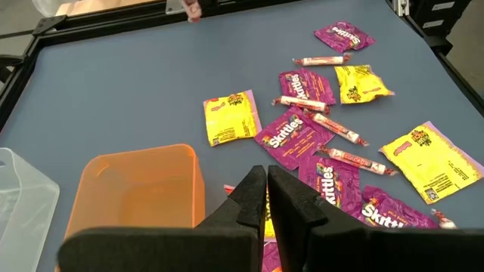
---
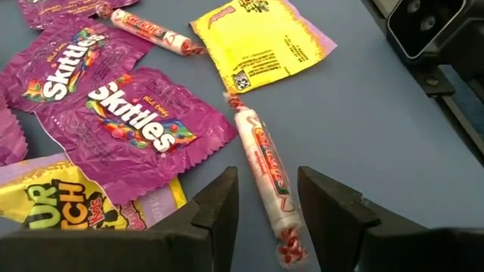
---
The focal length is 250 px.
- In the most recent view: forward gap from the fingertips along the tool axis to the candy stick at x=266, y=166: 7 mm.
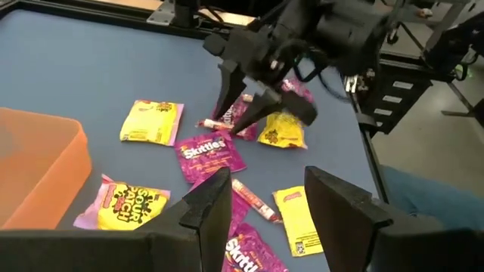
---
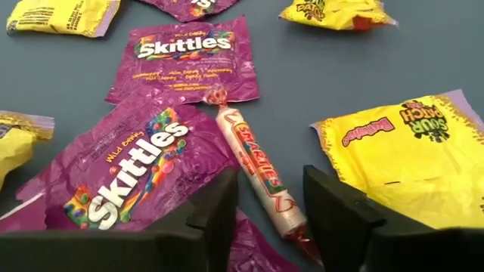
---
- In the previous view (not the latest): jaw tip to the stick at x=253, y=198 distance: 193 mm.
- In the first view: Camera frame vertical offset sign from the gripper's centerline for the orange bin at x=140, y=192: Down.
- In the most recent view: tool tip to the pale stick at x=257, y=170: 10 mm.
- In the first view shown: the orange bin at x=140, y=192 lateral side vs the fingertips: Left.
